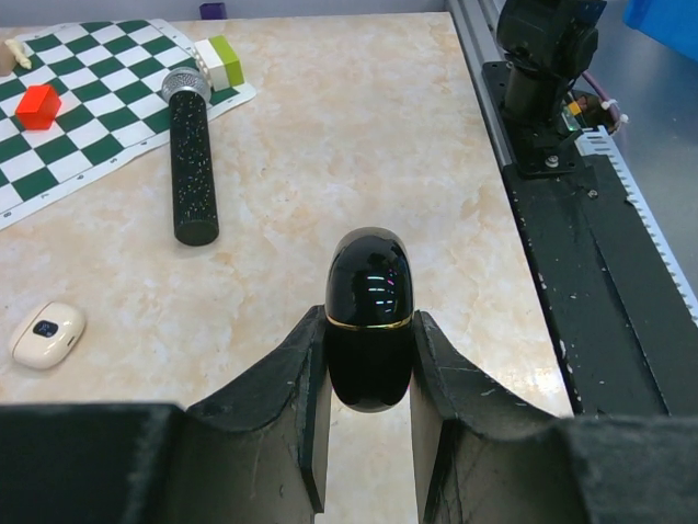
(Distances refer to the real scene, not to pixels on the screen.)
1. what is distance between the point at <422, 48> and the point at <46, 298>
Close to 524 millimeters.
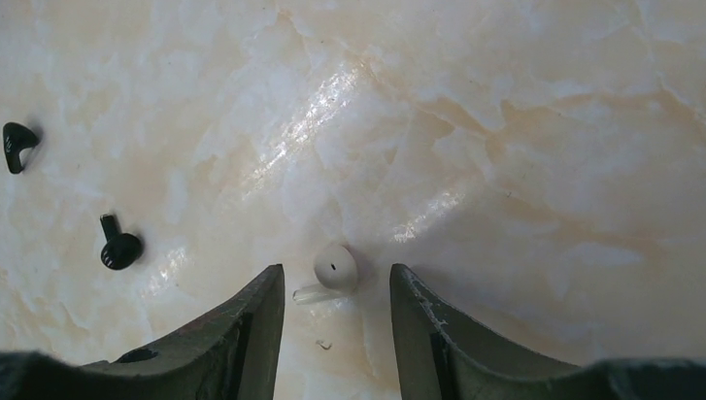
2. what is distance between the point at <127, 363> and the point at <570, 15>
Close to 143 millimeters.
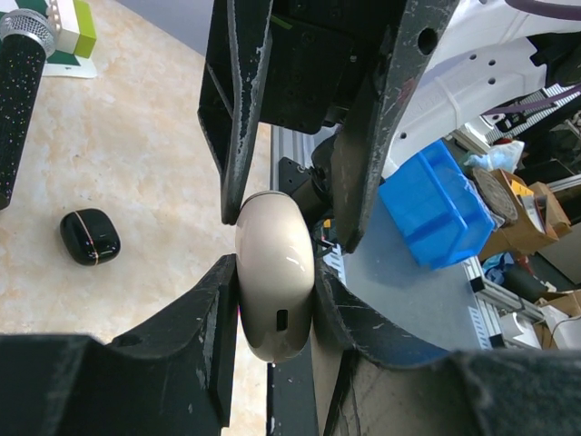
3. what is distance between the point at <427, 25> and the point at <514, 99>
Close to 345 millimeters.
